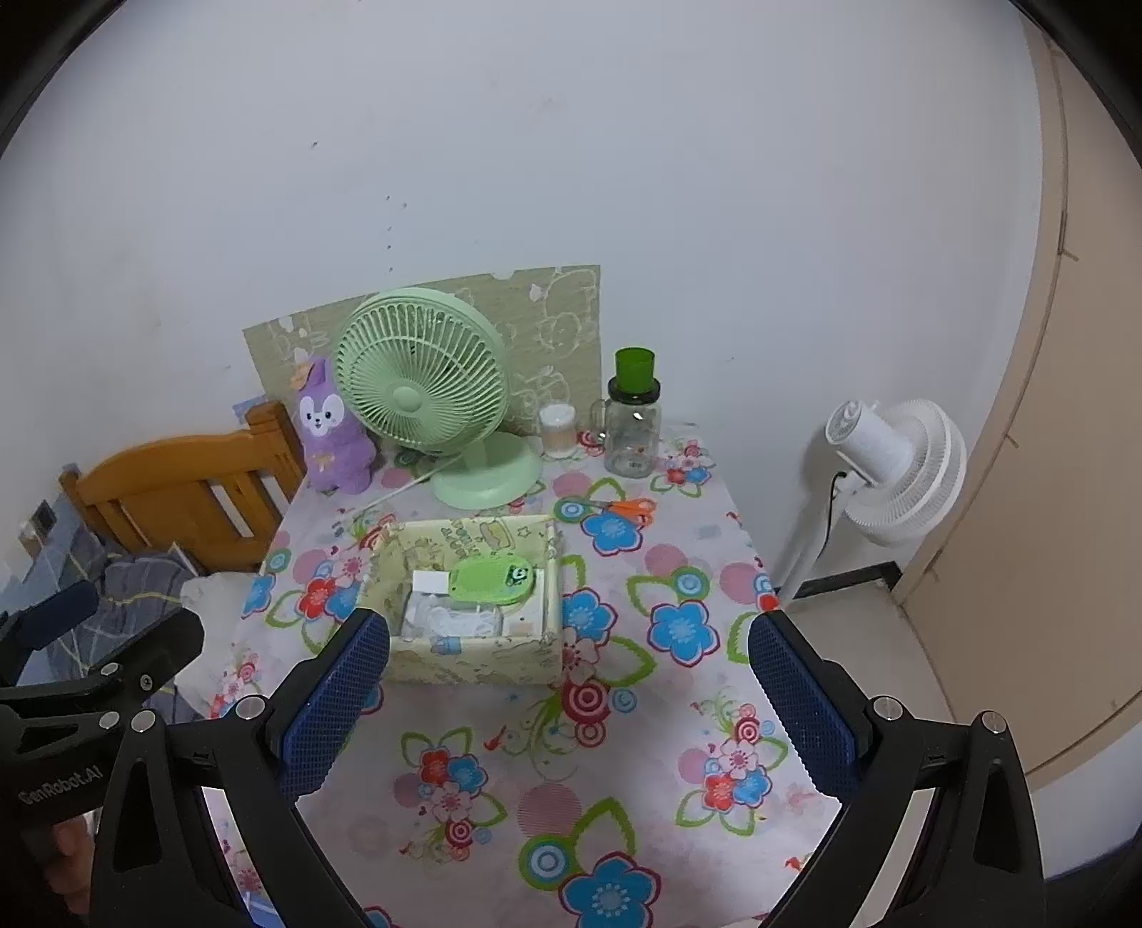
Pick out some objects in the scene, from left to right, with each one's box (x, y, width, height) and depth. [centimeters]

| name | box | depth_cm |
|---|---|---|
| purple plush toy | [298, 357, 78, 137] | 62.6 |
| green desk fan | [333, 288, 208, 222] | 42.9 |
| fabric storage basket | [357, 515, 205, 170] | 48.9 |
| green plastic case | [449, 554, 86, 51] | 46.1 |
| orange scissors | [583, 498, 74, 30] | 60.4 |
| glass mason jar | [591, 377, 70, 102] | 59.9 |
| white standing fan | [774, 400, 193, 205] | 60.9 |

